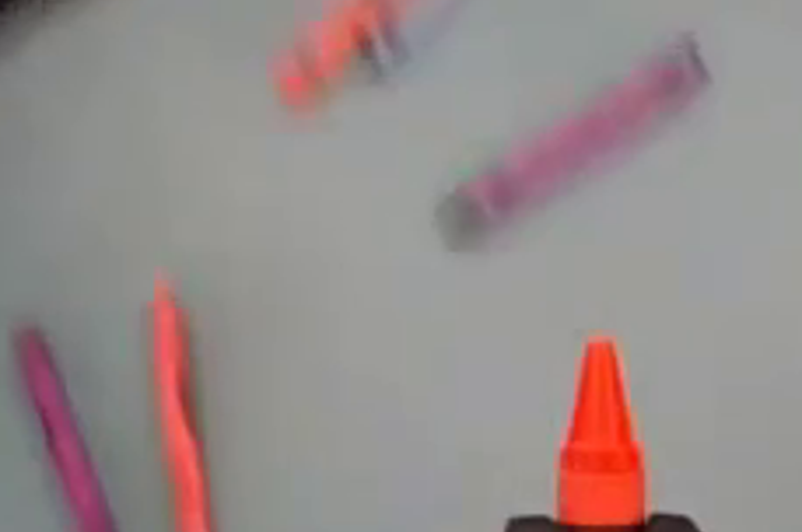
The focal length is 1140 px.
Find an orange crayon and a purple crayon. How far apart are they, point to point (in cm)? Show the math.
Orange crayon: pixel (183, 446), depth ≈ 33.8 cm
Purple crayon: pixel (597, 138), depth ≈ 37.6 cm
Offset across the image ≈ 16.1 cm
Depth offset = 37.6 − 33.8 = 3.8 cm
Total distance = √(offset across the image² + depth offset²) = √(16.1² + 3.8²) = 16.5 cm
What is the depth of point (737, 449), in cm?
32.2
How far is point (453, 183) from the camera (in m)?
0.377
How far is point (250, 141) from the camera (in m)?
0.396
